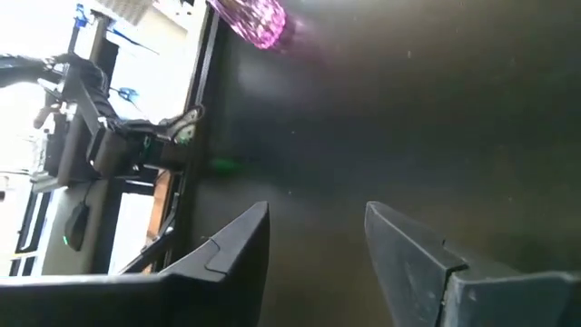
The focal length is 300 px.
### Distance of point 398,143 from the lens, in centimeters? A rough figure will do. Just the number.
26

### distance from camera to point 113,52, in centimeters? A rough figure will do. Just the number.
81

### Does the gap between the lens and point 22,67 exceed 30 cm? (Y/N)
Y.

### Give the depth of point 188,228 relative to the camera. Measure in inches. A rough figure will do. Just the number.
20

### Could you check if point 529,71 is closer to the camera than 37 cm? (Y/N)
Y.

